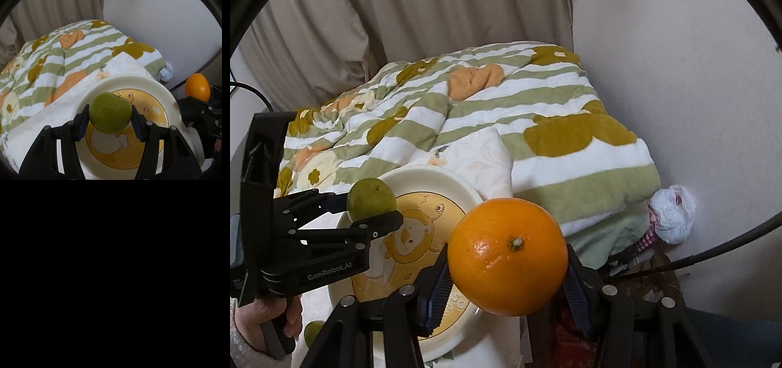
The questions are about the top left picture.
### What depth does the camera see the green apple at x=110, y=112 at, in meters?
Around 0.081 meters.

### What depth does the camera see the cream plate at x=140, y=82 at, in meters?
Depth: 0.154 meters.

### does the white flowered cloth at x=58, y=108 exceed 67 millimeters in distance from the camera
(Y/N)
Y

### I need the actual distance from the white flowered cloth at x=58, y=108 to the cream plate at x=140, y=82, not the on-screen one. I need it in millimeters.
About 178 millimeters apart.

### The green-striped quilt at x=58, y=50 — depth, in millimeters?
The depth is 437 millimeters.

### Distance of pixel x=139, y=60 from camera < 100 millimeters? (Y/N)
N

